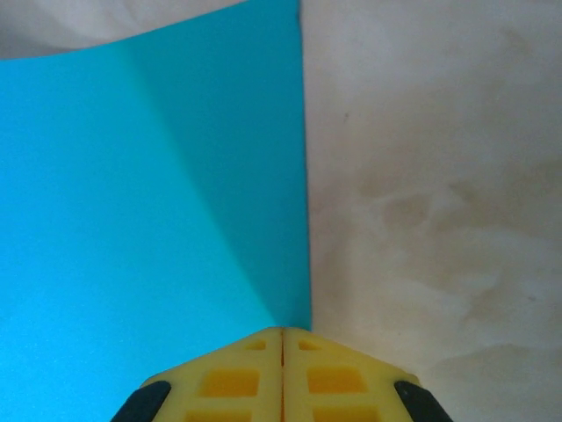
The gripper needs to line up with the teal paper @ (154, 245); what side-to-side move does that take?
Left 4.2 centimeters.
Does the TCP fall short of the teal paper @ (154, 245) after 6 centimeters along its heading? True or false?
False.
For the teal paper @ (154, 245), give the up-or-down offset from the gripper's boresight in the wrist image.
Up 1.4 centimeters.
